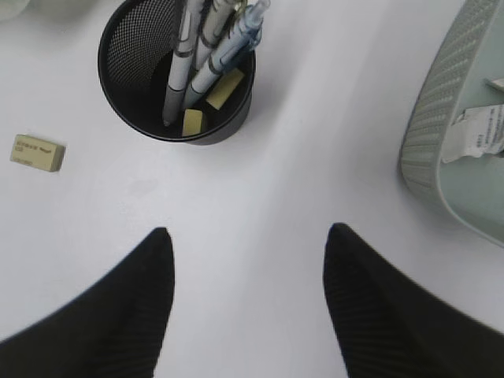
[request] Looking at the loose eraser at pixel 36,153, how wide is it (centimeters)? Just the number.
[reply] 2.2
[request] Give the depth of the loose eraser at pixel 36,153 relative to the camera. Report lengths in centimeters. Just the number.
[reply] 29.4
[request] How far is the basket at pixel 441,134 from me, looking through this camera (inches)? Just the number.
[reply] 8.6
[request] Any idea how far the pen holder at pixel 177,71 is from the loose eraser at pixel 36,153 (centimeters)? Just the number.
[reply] 14.1
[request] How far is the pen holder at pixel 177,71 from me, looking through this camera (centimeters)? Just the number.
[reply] 23.4
